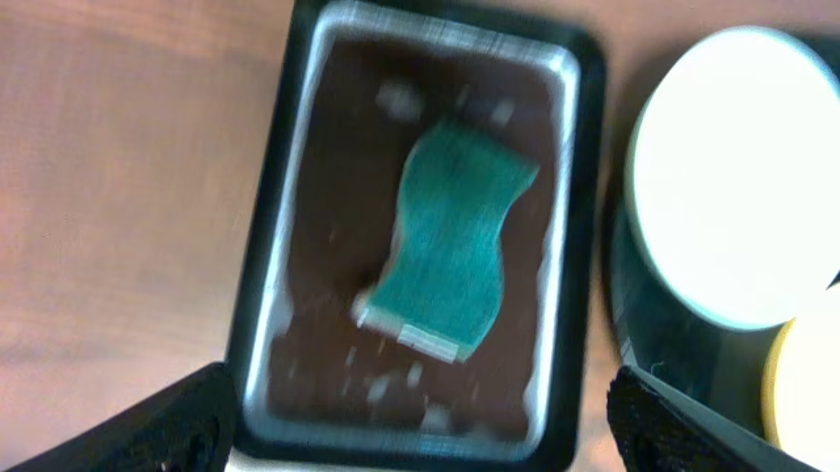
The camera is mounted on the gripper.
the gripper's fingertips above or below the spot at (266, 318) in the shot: below
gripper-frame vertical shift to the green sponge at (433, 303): 80 mm down
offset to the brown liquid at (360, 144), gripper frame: 40 mm to the left, 5 mm up and 199 mm forward
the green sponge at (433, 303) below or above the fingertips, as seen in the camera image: above
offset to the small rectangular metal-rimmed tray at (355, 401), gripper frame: 40 mm to the left, 128 mm down and 114 mm forward
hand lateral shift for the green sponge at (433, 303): 7 mm to the right
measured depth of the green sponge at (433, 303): 262 mm
